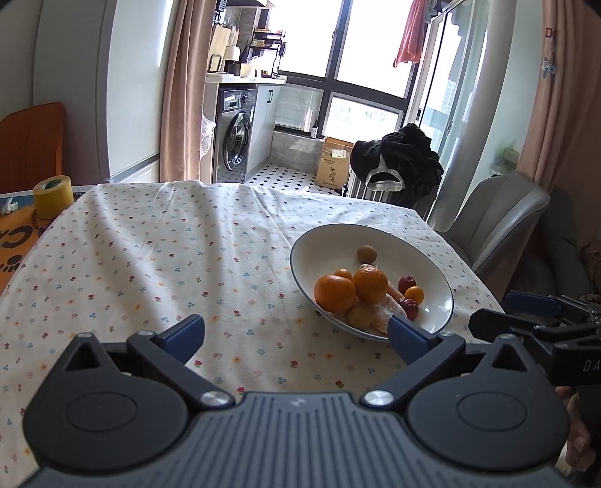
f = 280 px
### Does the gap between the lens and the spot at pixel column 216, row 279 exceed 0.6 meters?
no

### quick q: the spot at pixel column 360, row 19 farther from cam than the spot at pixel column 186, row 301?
yes

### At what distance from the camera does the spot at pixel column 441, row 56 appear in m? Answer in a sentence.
Along the camera's viewing axis, the spot at pixel column 441, row 56 is 1.57 meters out.

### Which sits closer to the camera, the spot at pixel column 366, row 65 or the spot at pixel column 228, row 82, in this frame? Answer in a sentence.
For the spot at pixel column 366, row 65 versus the spot at pixel column 228, row 82, closer to the camera is the spot at pixel column 228, row 82.

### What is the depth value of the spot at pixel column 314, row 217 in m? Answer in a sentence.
From the lens, the spot at pixel column 314, row 217 is about 0.49 meters away.

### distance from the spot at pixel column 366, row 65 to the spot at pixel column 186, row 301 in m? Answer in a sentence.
A straight line from the spot at pixel column 366, row 65 to the spot at pixel column 186, row 301 would be 2.81 meters long.

